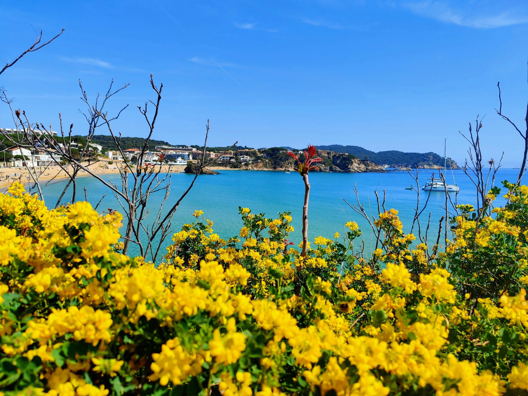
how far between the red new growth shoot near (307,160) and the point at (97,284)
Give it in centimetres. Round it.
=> I'd say 78 cm.
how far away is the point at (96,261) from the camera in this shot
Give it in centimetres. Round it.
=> Looks like 84 cm.
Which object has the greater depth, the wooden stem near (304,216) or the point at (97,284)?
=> Looks like the wooden stem near (304,216).
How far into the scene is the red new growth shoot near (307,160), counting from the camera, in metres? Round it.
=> It's 1.12 m away.
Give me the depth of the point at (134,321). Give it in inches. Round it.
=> Somewhere near 32 in.
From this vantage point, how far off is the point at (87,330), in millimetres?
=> The point at (87,330) sits about 807 mm away.
